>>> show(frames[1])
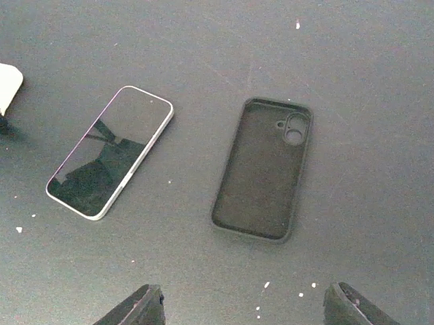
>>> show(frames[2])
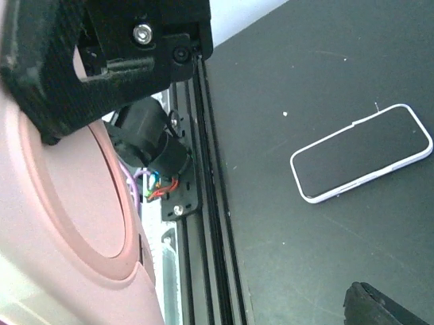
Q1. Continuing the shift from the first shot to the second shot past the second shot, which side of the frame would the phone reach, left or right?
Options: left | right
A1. right

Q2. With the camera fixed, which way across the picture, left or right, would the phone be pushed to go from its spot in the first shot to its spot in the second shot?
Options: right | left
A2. right

